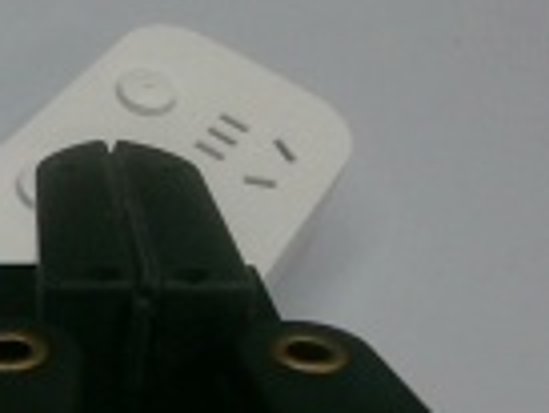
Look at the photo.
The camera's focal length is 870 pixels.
Query: In terms of distance to the camera, which is greater: the point at column 50, row 334 or the point at column 454, row 230?
Result: the point at column 454, row 230
Query: Which of these two is further from the camera: the point at column 234, row 354, the point at column 394, row 102?
Result: the point at column 394, row 102
Query: Estimate the camera's range to the point at column 210, row 106.
Result: 0.228 m
Query: Where along the depth axis is the point at column 94, row 126, counting from the camera?
Result: 0.211 m
Query: Estimate the distance from the camera to the point at column 490, row 82.
Result: 0.325 m
